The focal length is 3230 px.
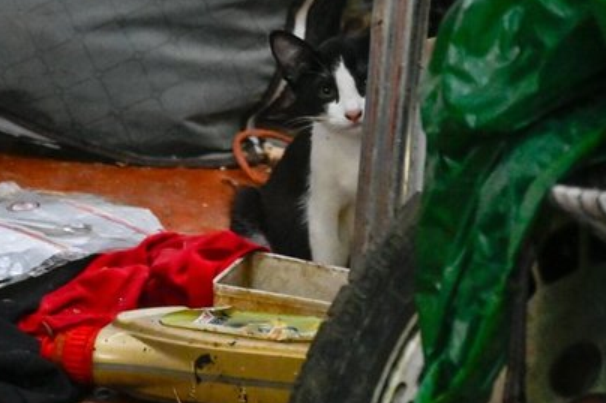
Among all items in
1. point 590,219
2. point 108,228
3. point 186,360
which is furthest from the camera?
point 108,228

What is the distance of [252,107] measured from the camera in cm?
802

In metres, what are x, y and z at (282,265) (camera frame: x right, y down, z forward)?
(-0.03, 0.11, 5.30)

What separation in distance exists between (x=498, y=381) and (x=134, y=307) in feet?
8.60

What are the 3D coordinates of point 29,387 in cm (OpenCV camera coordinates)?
(-41, 28, 484)

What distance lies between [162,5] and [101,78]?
250mm

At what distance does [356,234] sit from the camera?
458cm

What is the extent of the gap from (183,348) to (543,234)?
6.82 ft

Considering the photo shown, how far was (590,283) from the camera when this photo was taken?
107 inches

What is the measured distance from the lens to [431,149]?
2.67 meters

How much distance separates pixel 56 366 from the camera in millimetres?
4930

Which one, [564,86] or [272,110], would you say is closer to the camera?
[564,86]

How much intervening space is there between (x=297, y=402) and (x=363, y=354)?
3.7 inches

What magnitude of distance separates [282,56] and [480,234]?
14.8 ft

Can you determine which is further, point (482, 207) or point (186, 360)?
point (186, 360)

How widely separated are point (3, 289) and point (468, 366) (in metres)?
3.20

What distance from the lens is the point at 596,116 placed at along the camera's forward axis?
7.99ft

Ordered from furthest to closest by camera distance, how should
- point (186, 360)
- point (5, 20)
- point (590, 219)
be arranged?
point (5, 20) → point (186, 360) → point (590, 219)

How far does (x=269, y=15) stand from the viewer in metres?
8.03

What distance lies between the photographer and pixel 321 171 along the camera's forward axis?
6.37m

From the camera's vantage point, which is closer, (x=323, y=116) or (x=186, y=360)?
(x=186, y=360)

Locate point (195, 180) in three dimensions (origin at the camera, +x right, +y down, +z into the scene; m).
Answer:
(-0.26, -0.05, 7.73)

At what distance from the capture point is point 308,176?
6502 millimetres
